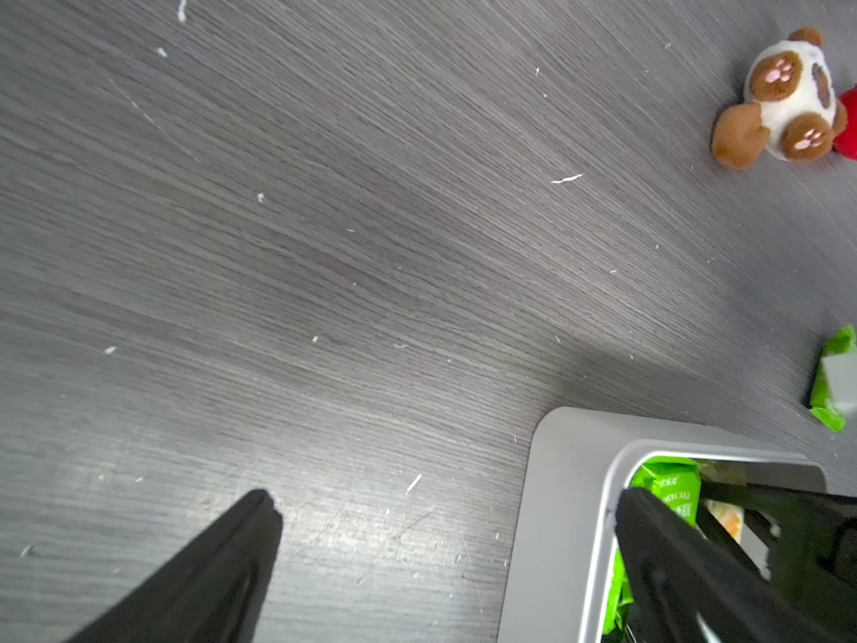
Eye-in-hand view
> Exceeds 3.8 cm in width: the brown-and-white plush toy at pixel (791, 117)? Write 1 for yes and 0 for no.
1
